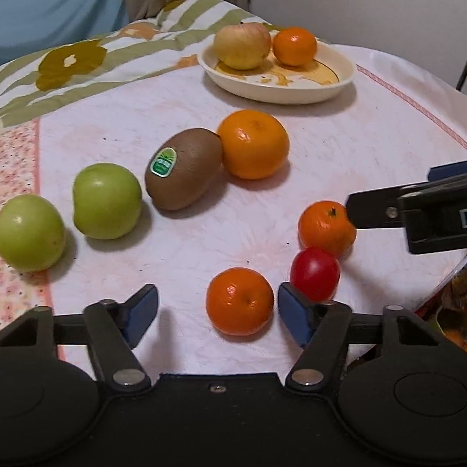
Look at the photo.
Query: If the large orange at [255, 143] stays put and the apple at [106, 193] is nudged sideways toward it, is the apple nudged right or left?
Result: right
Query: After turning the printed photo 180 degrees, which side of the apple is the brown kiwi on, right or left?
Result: left
